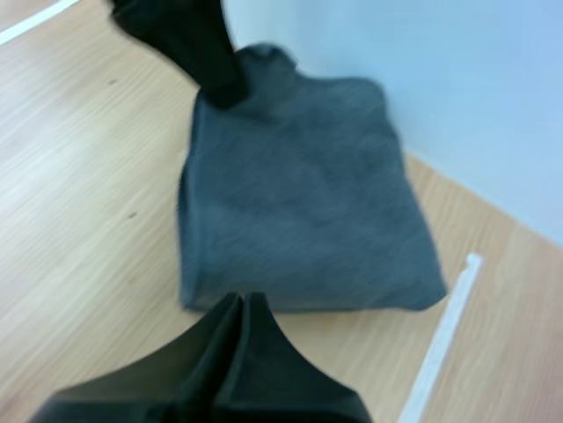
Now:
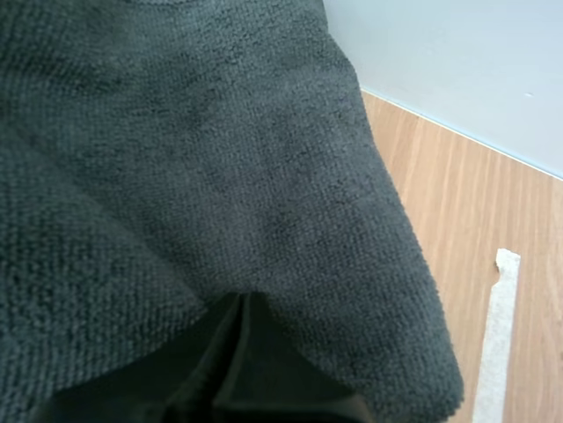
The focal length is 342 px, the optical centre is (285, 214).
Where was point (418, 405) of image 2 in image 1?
[405, 293]
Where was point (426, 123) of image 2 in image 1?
[439, 176]
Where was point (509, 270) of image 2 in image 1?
[473, 265]
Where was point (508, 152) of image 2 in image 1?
[489, 200]
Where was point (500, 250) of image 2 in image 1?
[470, 254]
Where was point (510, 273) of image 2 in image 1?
[473, 267]
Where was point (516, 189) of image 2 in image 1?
[489, 222]
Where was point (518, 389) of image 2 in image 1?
[464, 325]
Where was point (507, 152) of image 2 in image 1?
[488, 200]
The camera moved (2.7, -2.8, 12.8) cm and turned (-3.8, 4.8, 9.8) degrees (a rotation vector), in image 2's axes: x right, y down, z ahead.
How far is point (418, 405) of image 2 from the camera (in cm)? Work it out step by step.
Same point in image 1: (405, 293)
Lens distortion: small
Without the rotation = (405, 293) rotated by (3.8, -4.8, -9.8) degrees = (382, 250)
Disparity in y = 250 − 405 = -155 px
Pixels from centre = 250 − 214 = 36 px
Depth = (focal length × move down − pixels from centre × move ahead) / disparity = (342 × (-2.8) − 36 × 12.8) / (-155) = (-957.6 − 460.8) / (-155) = -1418.4 / (-155) = 9.2 cm
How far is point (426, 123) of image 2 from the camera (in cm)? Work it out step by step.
Same point in image 1: (439, 176)
Lens distortion: small
Without the rotation = (439, 176) rotated by (3.8, -4.8, -9.8) degrees = (397, 132)
Disparity in x = 397 − 426 = -29 px
Pixels from centre = 397 − 285 = 112 px
Depth = (focal length × move right − pixels from centre × move ahead) / disparity = (342 × 2.7 − 112 × 12.8) / (-29) = (923.4 − 1433.6) / (-29) = -510.2 / (-29) = 17.6 cm
